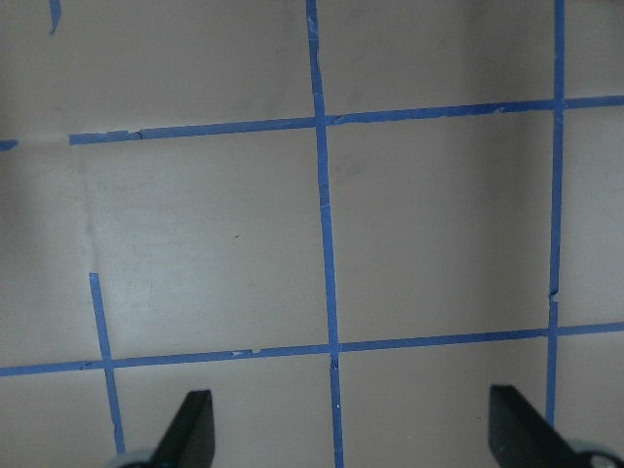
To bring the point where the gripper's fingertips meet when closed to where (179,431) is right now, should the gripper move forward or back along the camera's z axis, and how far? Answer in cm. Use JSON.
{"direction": "back", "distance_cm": 4.1}

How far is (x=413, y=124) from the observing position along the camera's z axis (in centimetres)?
45.4

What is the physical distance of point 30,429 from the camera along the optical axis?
1.672 feet

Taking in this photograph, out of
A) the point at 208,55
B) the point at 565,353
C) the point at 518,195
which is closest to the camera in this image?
the point at 208,55

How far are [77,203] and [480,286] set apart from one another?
43.0 centimetres

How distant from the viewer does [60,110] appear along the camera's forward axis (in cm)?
44.7

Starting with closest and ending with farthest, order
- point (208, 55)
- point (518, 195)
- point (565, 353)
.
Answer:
point (208, 55), point (518, 195), point (565, 353)

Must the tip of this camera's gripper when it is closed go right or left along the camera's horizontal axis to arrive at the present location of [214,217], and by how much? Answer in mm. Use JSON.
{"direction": "left", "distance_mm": 114}

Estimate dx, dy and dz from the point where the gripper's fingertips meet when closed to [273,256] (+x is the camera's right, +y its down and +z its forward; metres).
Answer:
(-0.054, -0.034, 0.317)

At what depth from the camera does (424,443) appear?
1.703 feet

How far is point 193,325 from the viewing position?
489 mm

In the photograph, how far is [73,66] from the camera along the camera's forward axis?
1.445 ft

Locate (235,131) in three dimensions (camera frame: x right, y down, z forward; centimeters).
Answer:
(-7.8, -10.3, 45.4)

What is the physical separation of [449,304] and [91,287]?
0.38m

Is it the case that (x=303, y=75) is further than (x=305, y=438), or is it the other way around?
(x=305, y=438)

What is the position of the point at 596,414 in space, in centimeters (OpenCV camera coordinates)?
(32.3, 20.7, 51.6)

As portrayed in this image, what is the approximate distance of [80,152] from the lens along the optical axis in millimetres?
455

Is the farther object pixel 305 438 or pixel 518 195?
pixel 305 438

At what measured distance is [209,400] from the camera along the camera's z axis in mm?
143

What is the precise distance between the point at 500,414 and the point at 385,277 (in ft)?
1.14

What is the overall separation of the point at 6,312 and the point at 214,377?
23.2 cm

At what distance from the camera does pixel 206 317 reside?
48.8cm

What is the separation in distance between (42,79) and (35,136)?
0.06 m

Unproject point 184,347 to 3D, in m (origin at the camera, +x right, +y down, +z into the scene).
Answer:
(-0.141, 0.124, 0.494)

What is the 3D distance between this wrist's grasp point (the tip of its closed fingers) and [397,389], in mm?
374

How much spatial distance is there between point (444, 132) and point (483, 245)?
0.412 feet

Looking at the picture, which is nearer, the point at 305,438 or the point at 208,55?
the point at 208,55
